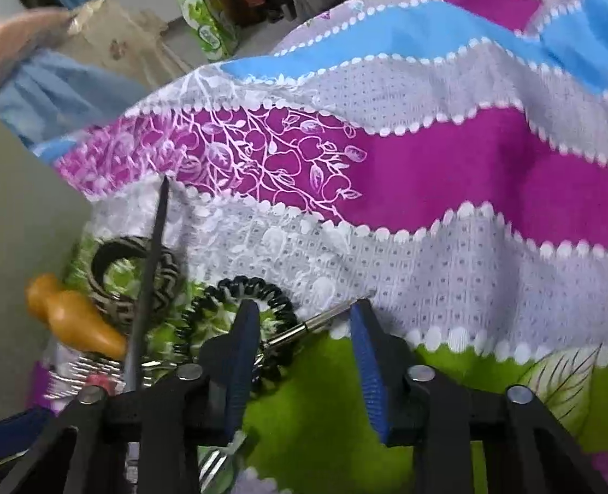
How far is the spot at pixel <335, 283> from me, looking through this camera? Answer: The camera is 13.5 centimetres from the spot at pixel <335, 283>.
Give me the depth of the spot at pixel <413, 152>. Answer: The depth is 15.1 centimetres.
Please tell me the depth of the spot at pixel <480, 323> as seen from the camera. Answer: Close to 9.5 centimetres.
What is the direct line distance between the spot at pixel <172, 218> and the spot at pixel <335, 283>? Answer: Close to 10.4 centimetres.
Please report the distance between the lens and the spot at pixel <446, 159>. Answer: About 13.8 centimetres.
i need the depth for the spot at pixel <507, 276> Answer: 10.1 centimetres.
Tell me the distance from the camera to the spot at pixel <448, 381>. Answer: It's 7.3 centimetres away.
